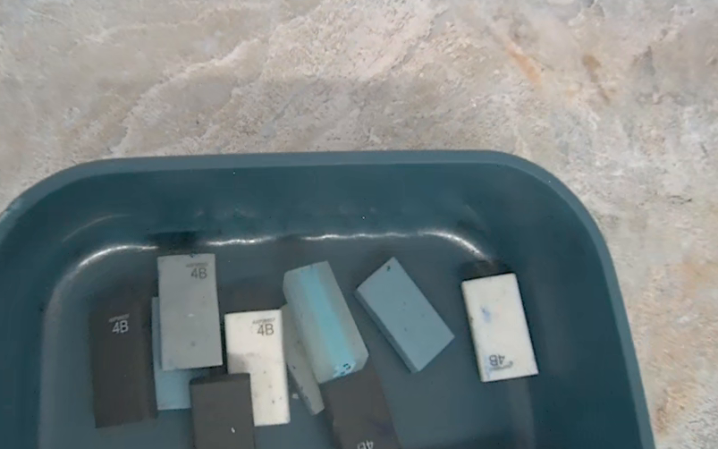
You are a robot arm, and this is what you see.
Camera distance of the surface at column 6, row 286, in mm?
Depth: 202mm.
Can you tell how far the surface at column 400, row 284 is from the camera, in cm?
It's about 28.7cm away.
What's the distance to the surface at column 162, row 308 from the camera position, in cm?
Around 24.2cm.
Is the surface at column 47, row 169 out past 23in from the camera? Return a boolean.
False
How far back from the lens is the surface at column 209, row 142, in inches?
Approximately 11.3in.
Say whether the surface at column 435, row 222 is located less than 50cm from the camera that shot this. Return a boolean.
True
